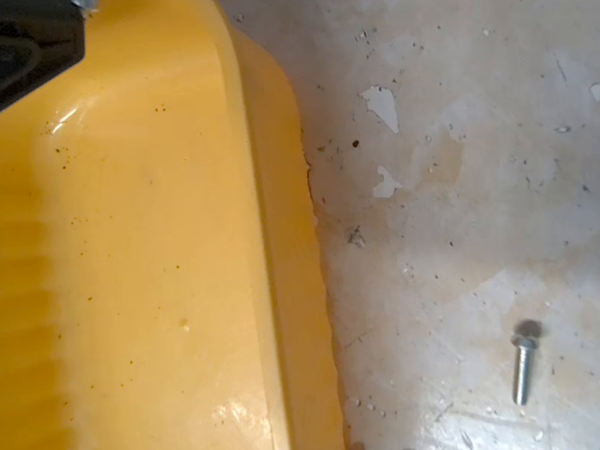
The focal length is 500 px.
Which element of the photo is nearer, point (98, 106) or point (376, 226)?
point (376, 226)

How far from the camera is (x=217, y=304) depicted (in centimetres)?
22.4

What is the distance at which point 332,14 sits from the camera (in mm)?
199

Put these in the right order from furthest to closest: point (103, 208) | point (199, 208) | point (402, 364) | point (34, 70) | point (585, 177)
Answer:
point (103, 208) → point (199, 208) → point (402, 364) → point (585, 177) → point (34, 70)

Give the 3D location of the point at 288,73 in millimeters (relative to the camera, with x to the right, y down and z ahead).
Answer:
(-4, -59, 208)

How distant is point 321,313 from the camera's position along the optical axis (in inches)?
7.63

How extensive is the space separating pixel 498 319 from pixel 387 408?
54 millimetres

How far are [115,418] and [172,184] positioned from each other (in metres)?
0.106

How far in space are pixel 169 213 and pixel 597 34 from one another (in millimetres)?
183

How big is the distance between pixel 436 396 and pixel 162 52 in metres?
0.173

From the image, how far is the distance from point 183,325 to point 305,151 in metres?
0.091

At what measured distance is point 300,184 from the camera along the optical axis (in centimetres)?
18.9

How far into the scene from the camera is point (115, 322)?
0.246m

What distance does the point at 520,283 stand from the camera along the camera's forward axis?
175 millimetres

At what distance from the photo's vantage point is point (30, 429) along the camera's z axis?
24.4cm

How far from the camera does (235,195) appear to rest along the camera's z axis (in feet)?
0.716

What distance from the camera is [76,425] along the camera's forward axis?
0.256 metres

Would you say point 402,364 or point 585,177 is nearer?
point 585,177

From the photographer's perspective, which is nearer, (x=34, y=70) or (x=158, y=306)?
(x=34, y=70)

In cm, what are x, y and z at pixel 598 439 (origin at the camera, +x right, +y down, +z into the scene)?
(10.3, 6.8, 16.7)

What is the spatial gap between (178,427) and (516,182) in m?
0.174

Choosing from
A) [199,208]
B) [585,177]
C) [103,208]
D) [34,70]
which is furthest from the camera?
[103,208]

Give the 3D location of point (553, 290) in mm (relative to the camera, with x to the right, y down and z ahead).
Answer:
(90, 21, 171)
